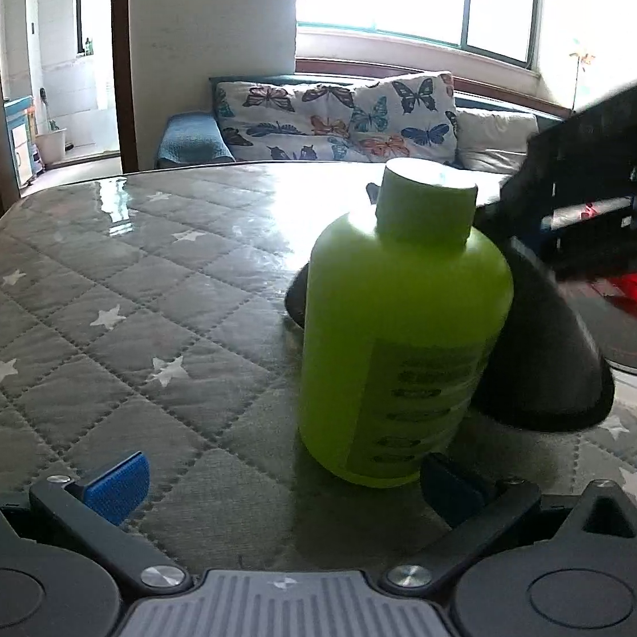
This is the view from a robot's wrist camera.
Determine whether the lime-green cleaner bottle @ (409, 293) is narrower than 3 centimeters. no
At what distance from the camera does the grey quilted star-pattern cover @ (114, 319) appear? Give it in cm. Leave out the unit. 25
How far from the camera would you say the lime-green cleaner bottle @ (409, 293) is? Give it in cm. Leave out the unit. 11
